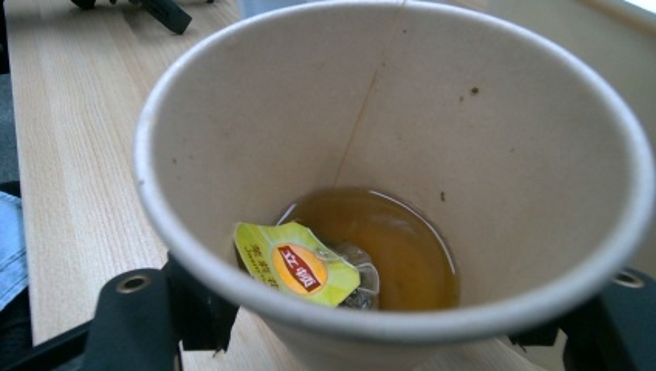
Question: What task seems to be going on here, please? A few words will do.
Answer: Gripping or handling a paper cup

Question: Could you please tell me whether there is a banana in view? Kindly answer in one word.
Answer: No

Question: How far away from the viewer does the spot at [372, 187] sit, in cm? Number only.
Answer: 15.1

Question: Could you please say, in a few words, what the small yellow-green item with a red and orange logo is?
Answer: A tea bag tag

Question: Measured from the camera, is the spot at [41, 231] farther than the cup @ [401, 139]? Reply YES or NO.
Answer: YES

